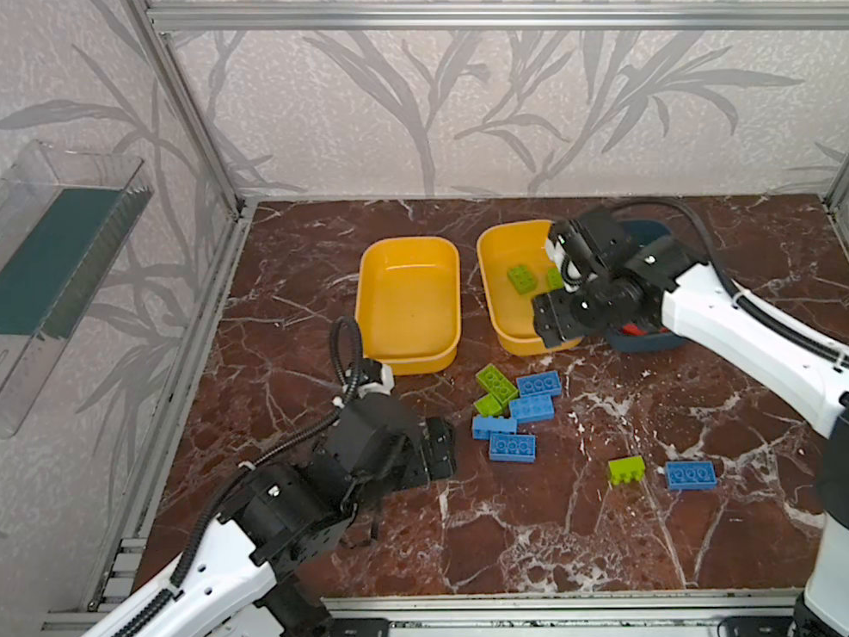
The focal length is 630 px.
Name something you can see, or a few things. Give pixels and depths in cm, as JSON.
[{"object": "blue lego", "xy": [529, 405], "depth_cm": 93.9}, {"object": "blue lego", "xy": [503, 447], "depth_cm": 90.1}, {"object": "blue lego", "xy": [533, 385], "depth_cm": 95.5}, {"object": "green lego", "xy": [499, 389], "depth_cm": 95.3}]
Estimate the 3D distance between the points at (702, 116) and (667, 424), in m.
0.551
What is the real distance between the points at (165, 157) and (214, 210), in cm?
18.9
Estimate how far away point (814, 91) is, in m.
1.096
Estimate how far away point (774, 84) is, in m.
1.089
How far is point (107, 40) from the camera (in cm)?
90.1
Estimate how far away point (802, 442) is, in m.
0.920
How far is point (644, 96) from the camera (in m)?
1.109
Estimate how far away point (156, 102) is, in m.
1.026
